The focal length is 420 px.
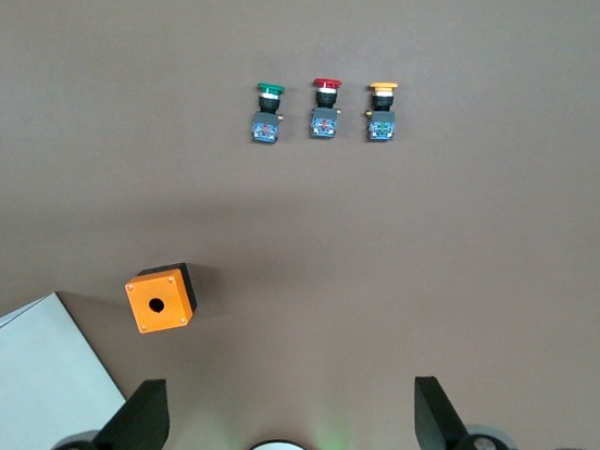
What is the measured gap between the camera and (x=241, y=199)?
2.076 ft

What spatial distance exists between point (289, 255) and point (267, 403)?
0.266 meters

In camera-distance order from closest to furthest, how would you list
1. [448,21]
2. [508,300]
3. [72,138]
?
[448,21], [72,138], [508,300]

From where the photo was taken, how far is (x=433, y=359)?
27.09 inches

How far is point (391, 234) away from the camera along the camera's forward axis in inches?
25.25

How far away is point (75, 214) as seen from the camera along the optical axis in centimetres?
64.0

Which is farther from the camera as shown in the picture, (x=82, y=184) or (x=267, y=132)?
(x=82, y=184)

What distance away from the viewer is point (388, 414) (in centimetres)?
71.3

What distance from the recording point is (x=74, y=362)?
0.629m

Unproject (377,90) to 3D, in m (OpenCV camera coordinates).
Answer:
(0.106, -0.183, 0.572)

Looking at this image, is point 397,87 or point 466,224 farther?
point 466,224

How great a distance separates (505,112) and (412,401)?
0.491 meters

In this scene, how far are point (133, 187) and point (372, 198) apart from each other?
0.355m

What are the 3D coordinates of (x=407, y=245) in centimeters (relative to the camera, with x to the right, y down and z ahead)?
(16.6, 3.1, 64.5)

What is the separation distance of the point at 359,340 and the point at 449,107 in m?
0.388

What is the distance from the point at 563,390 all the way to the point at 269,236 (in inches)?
22.63

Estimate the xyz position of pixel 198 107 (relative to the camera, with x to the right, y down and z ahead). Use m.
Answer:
(-0.143, -0.167, 0.604)

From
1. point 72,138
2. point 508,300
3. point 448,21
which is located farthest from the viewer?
point 508,300

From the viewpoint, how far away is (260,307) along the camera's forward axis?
2.200 ft

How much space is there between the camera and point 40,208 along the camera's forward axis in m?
0.638

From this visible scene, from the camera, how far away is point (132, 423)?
4.79 inches

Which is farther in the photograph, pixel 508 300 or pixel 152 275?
pixel 508 300

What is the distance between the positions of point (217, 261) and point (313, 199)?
176 millimetres
